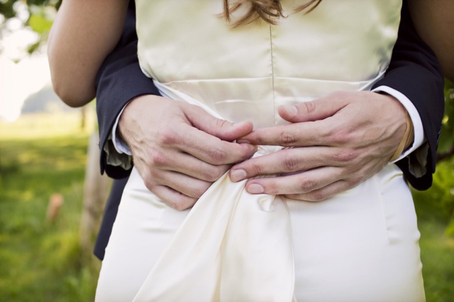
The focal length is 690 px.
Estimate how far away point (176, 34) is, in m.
0.659
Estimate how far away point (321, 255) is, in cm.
63.9
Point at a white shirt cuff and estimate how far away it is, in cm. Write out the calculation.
Location: (412, 116)
Opposite edges: (390, 87), (419, 147)
Size in the image = sqrt((419 - 390)**2 + (147 - 87)**2) = 67 px
Actual size ~ 6.6 cm
Distance = focal length * actual size / size in the image = 690 * 6.6 / 67 = 68.0 cm
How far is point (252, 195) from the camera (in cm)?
65.2
